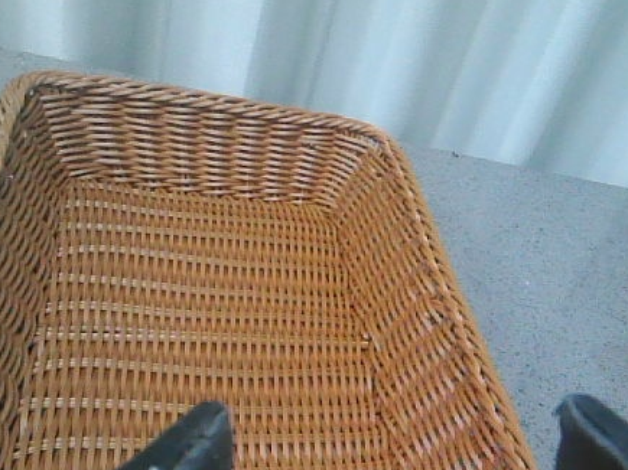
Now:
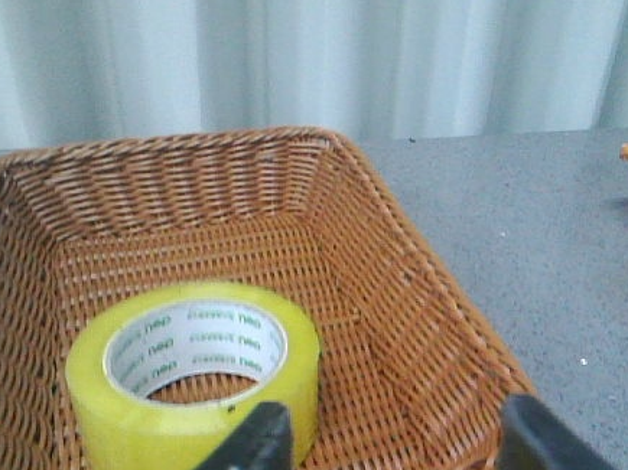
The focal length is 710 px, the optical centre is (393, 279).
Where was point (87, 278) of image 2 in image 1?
[92, 228]
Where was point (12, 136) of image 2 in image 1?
[45, 43]
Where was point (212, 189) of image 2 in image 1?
[245, 162]
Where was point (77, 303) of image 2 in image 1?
[75, 253]
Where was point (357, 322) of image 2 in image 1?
[364, 349]
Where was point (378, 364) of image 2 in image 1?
[378, 404]
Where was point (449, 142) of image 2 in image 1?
[492, 166]
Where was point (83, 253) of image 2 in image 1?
[93, 196]
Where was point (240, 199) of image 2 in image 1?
[270, 179]
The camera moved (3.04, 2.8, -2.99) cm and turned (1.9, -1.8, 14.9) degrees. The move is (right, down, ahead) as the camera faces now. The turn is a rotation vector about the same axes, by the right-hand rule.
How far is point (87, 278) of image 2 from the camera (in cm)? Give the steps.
Match in image 1: (92, 228)
Lens distortion: small
Without the rotation = (92, 228) rotated by (-1.9, 1.8, -14.9) degrees = (118, 327)
Parallax in y = 327 - 278 = 49 px
Pixels from centre = 327 - 279 = 48 px
Depth = (focal length × move down - pixels from centre × move ahead) / parallax = (710 × 2.8 - 48 × (-2.99)) / 49 = (1988 - (-143.52)) / 49 = 2131.52 / 49 = 43.5 cm
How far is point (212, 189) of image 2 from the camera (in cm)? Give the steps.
Match in image 1: (245, 162)
Lens distortion: small
Without the rotation = (245, 162) rotated by (-1.9, 1.8, -14.9) degrees = (247, 225)
Parallax in y = 225 - 189 = 36 px
Pixels from centre = 225 - 279 = -54 px
Depth = (focal length × move down - pixels from centre × move ahead) / parallax = (710 × 2.8 - (-54) × (-2.99)) / 36 = (1988 - 161.46) / 36 = 1826.54 / 36 = 50.7 cm
